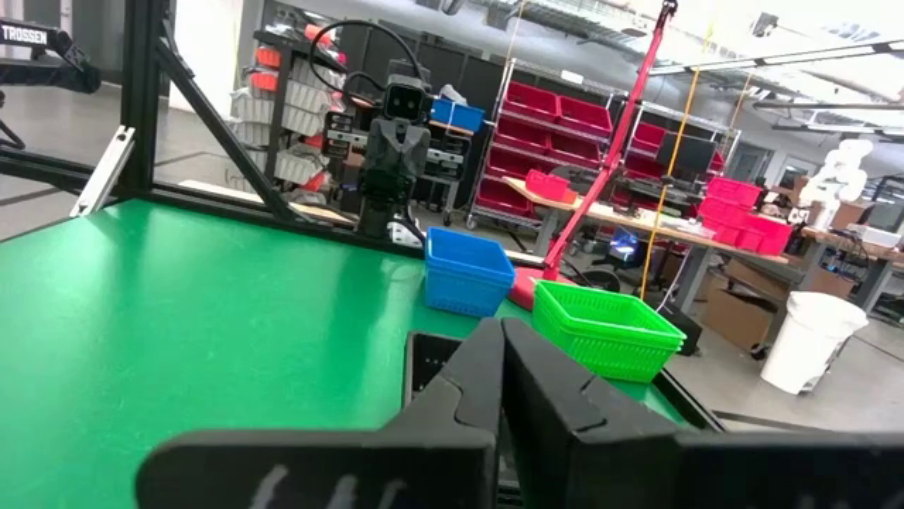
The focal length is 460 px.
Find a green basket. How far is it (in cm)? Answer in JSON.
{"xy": [610, 331], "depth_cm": 48.9}
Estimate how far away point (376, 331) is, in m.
0.492
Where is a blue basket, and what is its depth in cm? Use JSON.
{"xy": [469, 267], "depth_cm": 55.8}
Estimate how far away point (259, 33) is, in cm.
239.5
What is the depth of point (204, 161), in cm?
399.3
